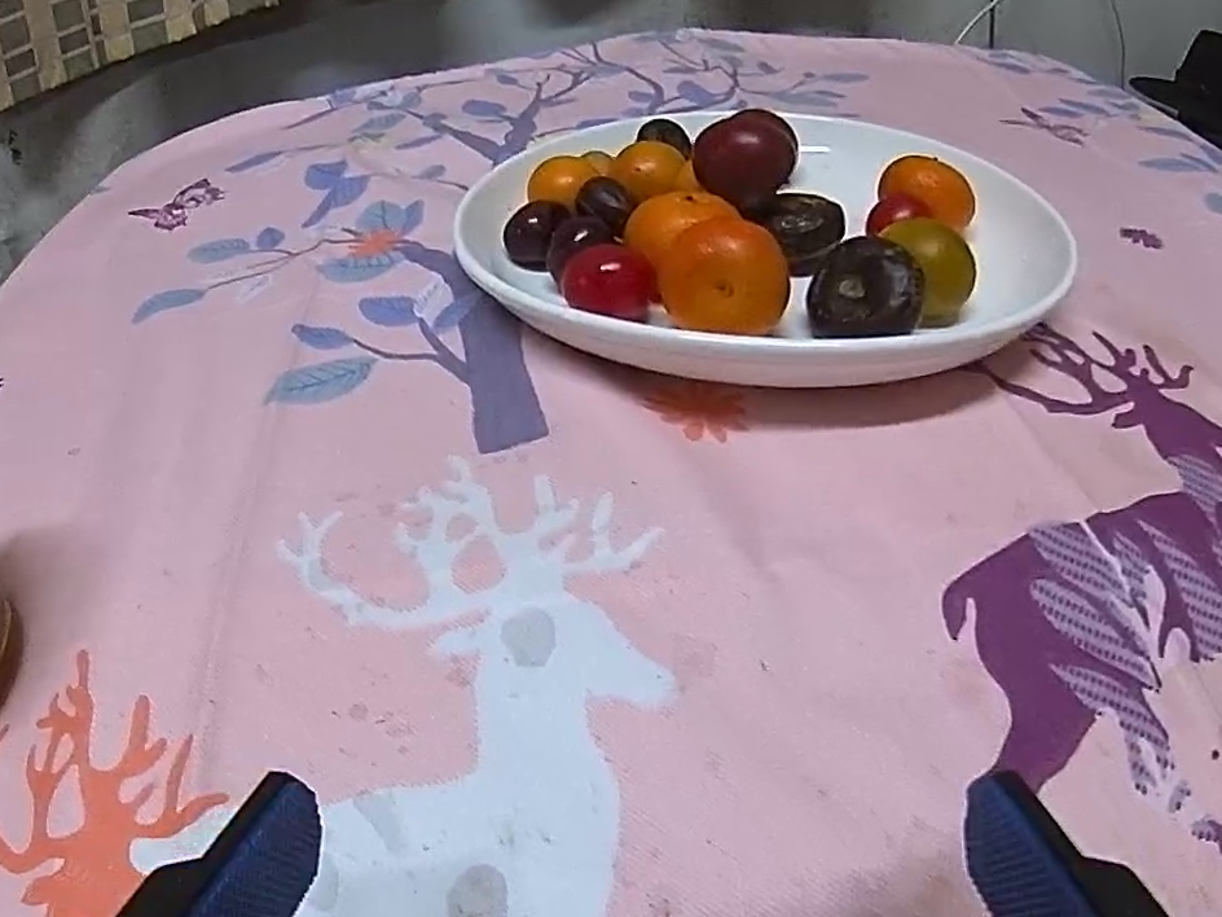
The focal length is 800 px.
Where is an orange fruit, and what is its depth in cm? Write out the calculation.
Location: (726, 272)
Edge pixels: (658, 275), (790, 275)
Size in the image = 790 - 658 = 132 px
Physical size: about 4.2 cm
Distance = focal length * physical size / size in the image = 800 * 4.2 / 132 = 25.5 cm
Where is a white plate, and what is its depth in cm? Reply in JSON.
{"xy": [1022, 244], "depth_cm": 29.1}
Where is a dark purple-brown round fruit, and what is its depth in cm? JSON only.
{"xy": [524, 237], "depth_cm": 29.0}
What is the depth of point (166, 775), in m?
0.164
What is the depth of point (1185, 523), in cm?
20.3
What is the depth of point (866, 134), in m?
0.360
